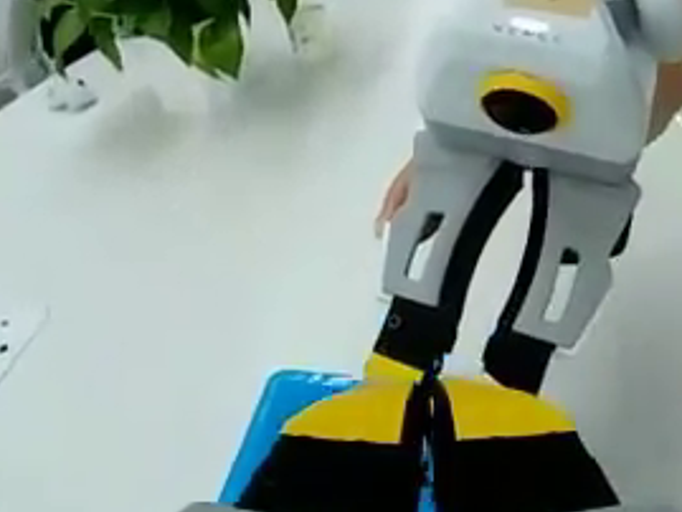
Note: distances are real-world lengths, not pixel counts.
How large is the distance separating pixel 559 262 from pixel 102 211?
502 mm

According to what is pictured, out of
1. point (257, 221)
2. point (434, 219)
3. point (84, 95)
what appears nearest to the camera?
point (434, 219)

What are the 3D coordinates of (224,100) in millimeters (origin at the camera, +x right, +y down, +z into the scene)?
(-174, -220, 747)

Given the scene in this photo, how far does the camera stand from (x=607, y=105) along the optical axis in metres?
0.13

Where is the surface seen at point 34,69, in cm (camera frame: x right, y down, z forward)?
(-138.9, -72.5, 199.2)

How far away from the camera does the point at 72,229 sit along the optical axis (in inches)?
20.59

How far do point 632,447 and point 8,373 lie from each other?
1.420 feet

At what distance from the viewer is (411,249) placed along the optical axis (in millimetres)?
194

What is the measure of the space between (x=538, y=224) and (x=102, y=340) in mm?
338

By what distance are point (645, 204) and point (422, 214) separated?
309 millimetres

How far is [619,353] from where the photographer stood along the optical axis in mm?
300

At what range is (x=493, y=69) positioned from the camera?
134 millimetres

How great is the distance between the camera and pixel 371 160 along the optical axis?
53.8 centimetres

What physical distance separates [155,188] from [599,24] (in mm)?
521

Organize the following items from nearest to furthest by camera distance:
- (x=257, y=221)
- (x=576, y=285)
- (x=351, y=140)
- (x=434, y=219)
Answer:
(x=576, y=285)
(x=434, y=219)
(x=257, y=221)
(x=351, y=140)

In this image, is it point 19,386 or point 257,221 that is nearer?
point 19,386

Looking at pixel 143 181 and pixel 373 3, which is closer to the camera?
pixel 143 181

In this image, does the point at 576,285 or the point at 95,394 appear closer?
the point at 576,285

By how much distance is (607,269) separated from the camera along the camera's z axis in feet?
0.55

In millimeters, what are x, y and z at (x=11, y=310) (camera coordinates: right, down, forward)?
(-304, 66, 428)

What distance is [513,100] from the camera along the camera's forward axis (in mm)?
139

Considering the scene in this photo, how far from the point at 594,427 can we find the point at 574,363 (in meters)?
0.05

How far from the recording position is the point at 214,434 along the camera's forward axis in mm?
312
